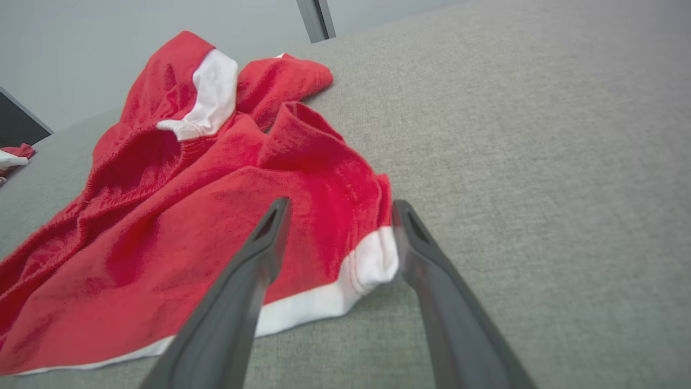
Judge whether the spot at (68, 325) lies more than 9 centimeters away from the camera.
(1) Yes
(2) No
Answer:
(1)
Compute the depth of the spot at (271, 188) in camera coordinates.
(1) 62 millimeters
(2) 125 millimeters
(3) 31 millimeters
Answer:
(2)
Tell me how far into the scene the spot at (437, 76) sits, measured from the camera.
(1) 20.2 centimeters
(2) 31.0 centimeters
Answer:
(1)
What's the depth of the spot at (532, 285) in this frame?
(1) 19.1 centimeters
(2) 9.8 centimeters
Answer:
(2)
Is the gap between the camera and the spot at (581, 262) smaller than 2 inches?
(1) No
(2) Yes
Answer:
(1)
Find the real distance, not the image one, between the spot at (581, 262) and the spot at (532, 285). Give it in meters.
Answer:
0.022 meters
